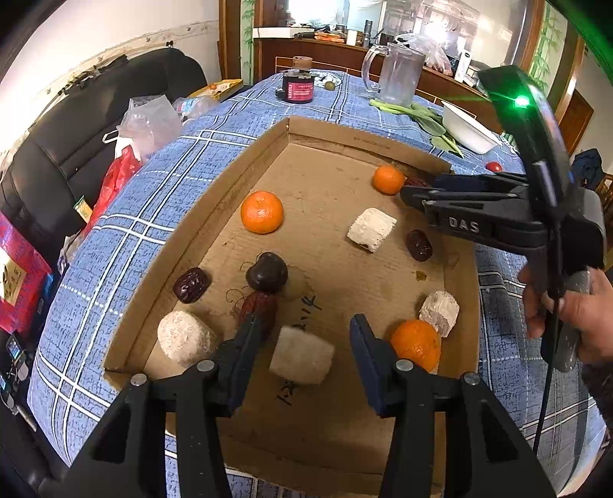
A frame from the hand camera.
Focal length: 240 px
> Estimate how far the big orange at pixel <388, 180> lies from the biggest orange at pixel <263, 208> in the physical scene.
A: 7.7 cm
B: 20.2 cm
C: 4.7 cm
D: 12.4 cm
D
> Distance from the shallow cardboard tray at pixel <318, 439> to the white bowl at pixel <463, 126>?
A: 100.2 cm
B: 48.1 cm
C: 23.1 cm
B
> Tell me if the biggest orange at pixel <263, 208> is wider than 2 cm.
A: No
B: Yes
B
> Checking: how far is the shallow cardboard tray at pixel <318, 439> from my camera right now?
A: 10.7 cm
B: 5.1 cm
A
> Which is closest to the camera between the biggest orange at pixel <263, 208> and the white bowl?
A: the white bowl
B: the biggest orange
B
